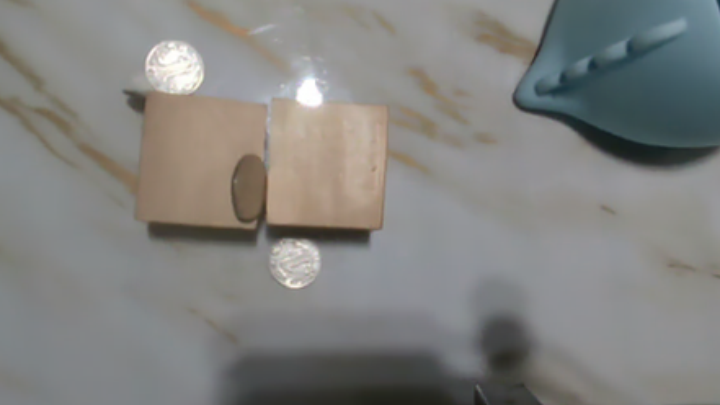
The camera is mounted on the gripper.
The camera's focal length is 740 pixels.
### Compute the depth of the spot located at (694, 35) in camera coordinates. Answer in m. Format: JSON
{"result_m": 0.269}

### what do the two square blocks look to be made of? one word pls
Wood

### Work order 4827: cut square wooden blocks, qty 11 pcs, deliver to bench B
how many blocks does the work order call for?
The work order calls for 11 pcs.

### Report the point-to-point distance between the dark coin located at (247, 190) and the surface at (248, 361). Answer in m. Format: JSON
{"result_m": 0.092}

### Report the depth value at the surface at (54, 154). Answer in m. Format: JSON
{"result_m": 0.330}

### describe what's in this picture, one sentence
Two tan square blocks sit side by side on a marble-look surface with a few coins on and around them, and part of a light blue object shows at the top right.

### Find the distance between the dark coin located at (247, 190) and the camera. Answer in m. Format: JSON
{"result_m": 0.284}

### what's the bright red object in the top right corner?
It's light blue, not red.

